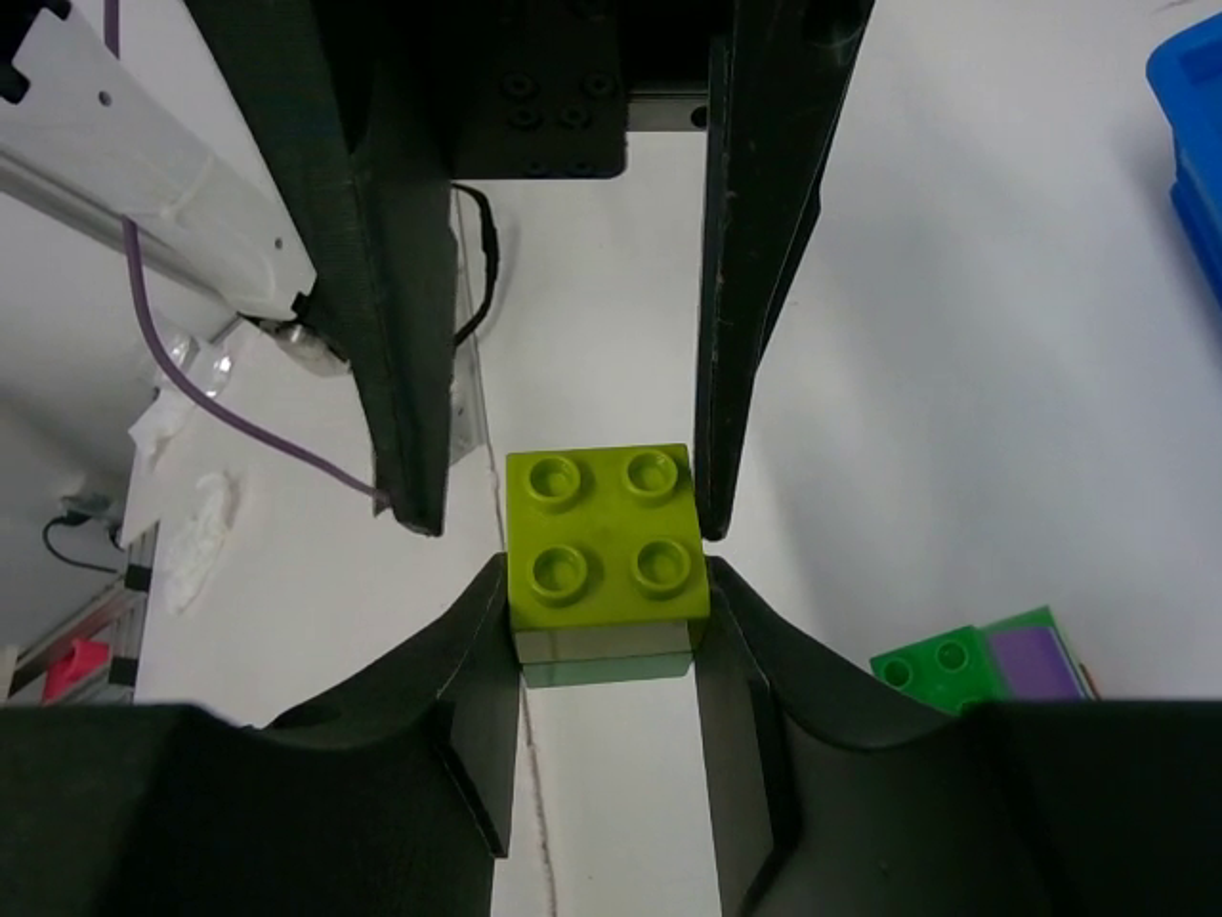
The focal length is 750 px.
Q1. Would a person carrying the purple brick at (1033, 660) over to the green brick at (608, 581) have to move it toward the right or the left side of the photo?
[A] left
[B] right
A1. A

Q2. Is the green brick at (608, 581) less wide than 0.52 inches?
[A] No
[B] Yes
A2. A

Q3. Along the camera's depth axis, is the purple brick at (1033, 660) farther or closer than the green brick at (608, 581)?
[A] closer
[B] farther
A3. B

